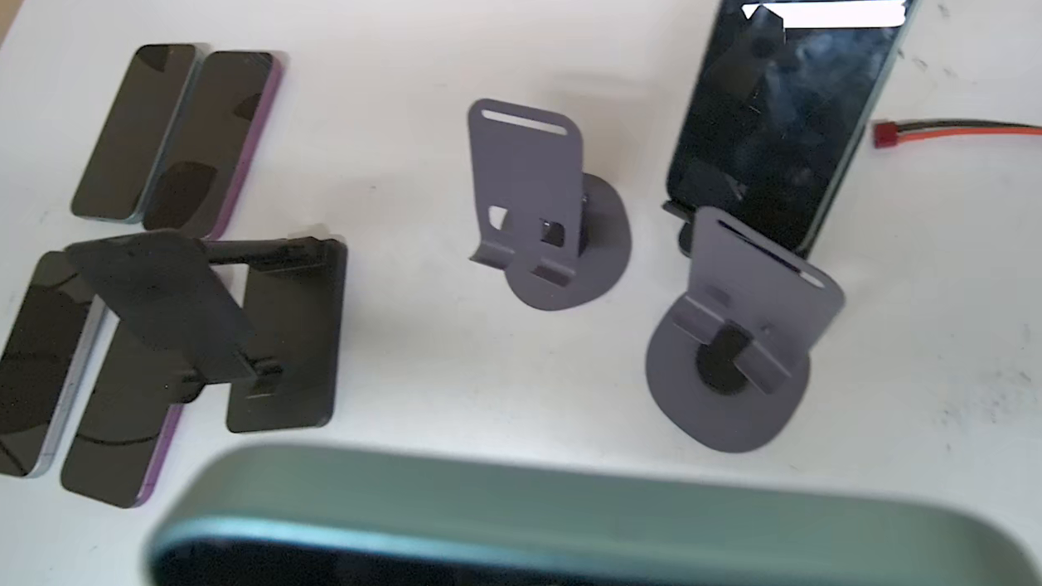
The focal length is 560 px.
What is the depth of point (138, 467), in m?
0.363
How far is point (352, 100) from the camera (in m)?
0.429
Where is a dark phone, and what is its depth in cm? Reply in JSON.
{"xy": [127, 158], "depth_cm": 45.1}
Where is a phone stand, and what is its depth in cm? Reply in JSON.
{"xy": [552, 214], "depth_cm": 28.1}
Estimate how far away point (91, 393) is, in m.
0.389
